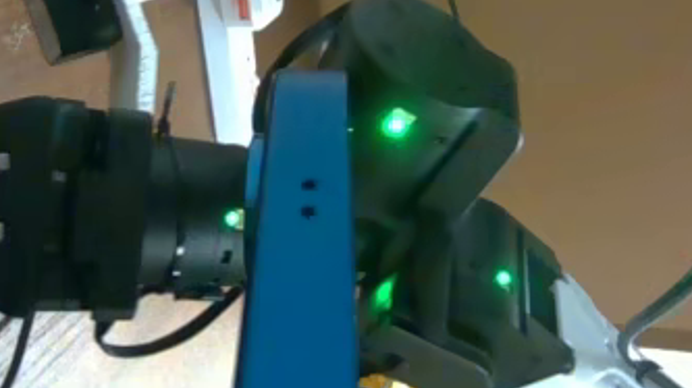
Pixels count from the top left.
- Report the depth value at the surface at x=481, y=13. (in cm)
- Approx. 86.4cm
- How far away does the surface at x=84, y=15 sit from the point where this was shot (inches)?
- Approx. 8.7in
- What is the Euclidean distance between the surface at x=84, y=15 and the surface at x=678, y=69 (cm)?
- Approx. 78.9cm
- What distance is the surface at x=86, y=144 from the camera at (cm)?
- Approx. 20.7cm
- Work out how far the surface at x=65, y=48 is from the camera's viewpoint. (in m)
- Approx. 0.221m
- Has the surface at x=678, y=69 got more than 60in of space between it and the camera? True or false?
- False
